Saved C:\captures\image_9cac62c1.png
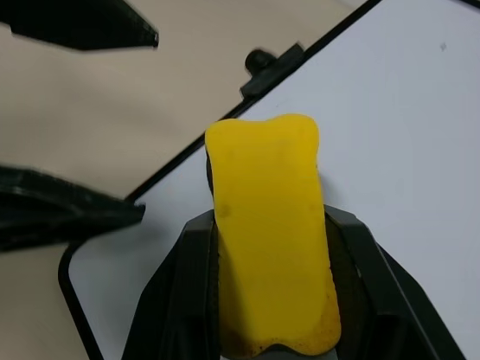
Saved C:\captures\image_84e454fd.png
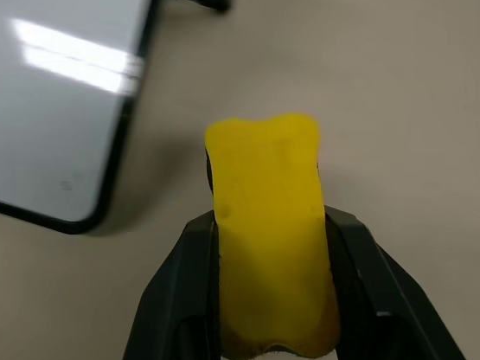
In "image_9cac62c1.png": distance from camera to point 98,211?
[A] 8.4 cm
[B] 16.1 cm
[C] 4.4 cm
A
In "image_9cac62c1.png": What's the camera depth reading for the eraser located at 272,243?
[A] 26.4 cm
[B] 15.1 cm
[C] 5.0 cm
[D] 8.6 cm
D
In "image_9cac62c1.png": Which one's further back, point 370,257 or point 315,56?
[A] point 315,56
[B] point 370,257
A
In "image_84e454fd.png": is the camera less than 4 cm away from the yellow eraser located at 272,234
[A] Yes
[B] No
B
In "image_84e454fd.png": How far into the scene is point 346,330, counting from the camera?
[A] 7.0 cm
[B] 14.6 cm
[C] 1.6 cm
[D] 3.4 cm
A
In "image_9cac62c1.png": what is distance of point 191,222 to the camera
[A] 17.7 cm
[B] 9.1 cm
B
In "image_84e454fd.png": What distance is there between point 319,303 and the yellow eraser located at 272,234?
1.9 cm
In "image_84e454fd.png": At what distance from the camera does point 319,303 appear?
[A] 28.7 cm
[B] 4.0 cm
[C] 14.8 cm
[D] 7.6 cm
D
